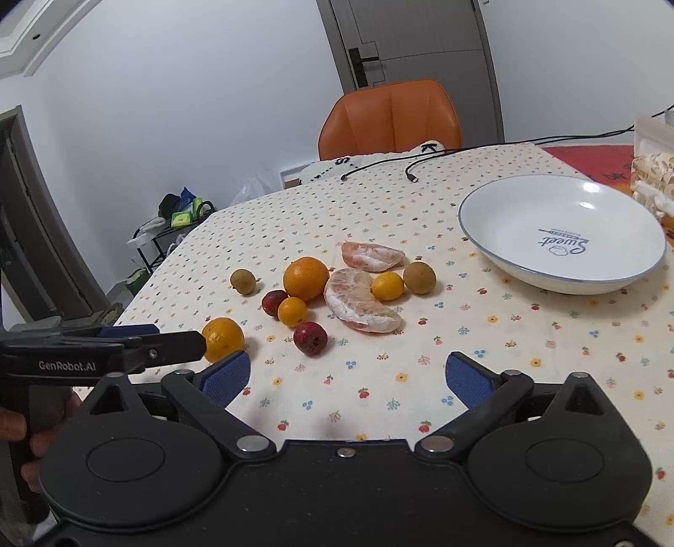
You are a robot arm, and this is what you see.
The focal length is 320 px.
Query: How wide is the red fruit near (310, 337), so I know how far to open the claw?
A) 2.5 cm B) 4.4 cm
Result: A)
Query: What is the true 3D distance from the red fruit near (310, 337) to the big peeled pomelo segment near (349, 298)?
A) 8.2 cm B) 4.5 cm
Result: B)
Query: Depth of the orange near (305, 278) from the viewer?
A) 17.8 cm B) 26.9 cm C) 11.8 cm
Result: B)
